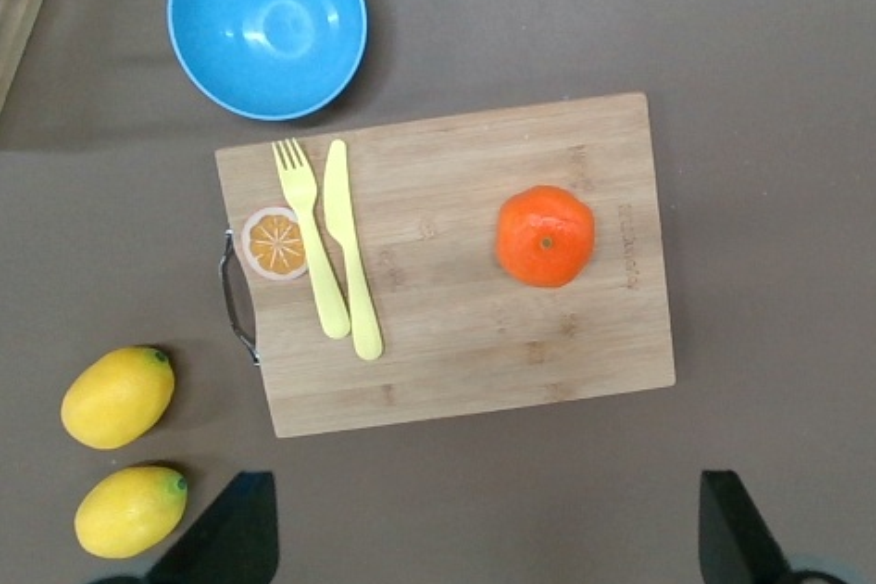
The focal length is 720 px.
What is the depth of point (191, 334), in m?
0.58
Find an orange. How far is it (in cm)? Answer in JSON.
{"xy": [543, 225], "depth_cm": 49.9}
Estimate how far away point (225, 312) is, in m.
0.57
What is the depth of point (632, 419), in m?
0.60
